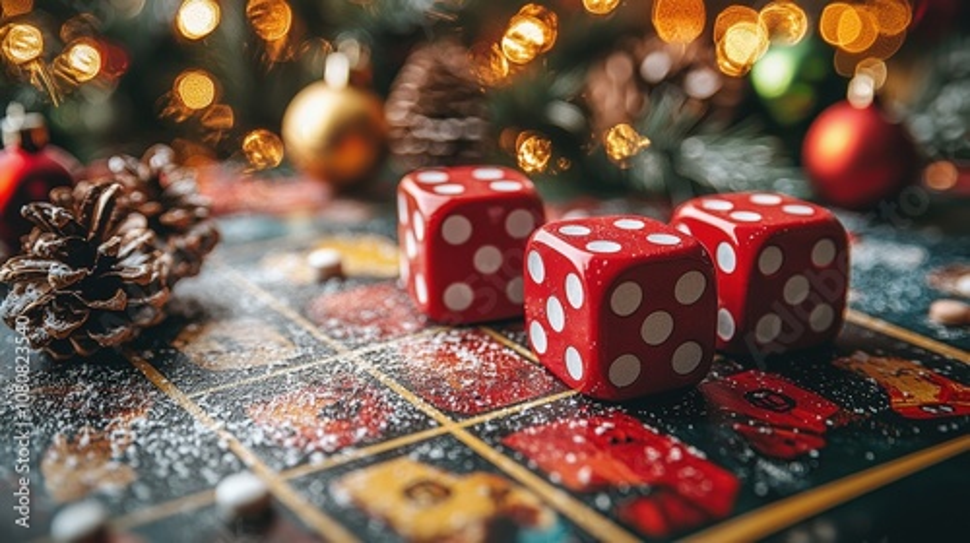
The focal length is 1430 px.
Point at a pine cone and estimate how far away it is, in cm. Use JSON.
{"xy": [165, 206], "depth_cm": 22.1}
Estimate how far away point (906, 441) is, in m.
0.183
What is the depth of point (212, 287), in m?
0.226
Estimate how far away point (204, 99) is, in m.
0.286
